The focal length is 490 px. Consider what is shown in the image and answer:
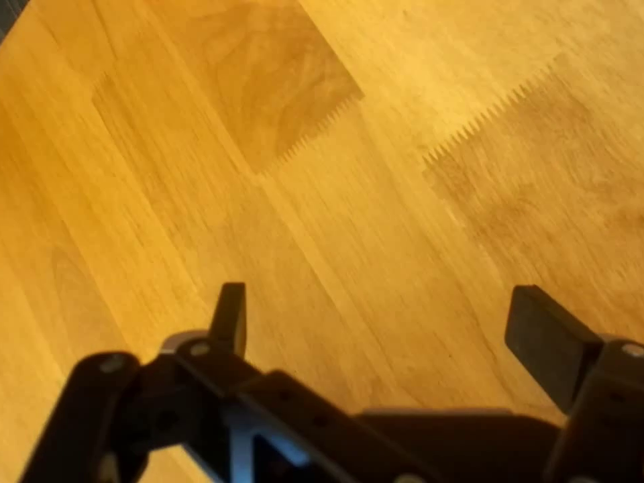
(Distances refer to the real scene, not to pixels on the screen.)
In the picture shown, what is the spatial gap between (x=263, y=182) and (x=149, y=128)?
9.2cm

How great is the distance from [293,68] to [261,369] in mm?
173

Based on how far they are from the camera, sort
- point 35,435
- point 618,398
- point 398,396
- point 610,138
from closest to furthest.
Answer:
point 618,398, point 610,138, point 398,396, point 35,435

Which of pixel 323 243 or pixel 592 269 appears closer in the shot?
pixel 592 269

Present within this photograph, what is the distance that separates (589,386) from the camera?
3.88 inches

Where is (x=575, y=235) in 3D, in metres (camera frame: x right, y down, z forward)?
(0.109, -0.002, 0.221)

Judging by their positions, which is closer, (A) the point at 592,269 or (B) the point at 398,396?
(A) the point at 592,269

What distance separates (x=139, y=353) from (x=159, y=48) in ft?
0.660

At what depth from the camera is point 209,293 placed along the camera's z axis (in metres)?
0.301

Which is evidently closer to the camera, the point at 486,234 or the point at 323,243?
the point at 486,234

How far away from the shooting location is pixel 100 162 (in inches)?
12.97

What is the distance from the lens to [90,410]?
9.0 centimetres

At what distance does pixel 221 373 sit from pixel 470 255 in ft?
0.539

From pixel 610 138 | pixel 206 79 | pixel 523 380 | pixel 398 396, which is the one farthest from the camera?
pixel 206 79

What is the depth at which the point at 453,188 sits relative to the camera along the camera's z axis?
0.239 meters

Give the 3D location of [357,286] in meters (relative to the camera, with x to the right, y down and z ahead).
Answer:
(0.018, 0.024, 0.263)

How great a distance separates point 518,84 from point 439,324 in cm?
11.6

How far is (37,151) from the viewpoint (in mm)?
355

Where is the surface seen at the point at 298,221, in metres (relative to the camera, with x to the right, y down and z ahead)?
(-0.013, -0.011, 0.274)

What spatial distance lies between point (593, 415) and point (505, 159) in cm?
15.8

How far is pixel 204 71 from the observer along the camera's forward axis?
0.291m

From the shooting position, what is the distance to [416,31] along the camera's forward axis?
239mm

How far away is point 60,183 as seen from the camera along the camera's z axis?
13.65 inches
